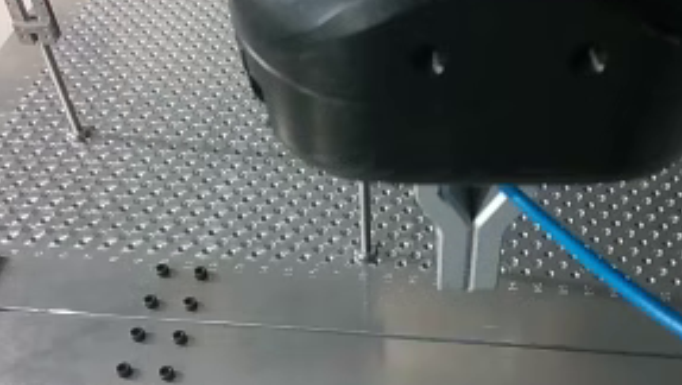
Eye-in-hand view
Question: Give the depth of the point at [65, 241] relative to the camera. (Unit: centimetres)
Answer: about 61 centimetres

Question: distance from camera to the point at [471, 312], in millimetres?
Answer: about 551 millimetres

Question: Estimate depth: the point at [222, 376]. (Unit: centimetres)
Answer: about 52 centimetres

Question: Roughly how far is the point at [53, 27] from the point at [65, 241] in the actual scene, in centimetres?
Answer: about 17 centimetres

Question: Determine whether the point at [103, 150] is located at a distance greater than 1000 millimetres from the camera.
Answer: no

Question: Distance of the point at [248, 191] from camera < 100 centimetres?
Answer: yes

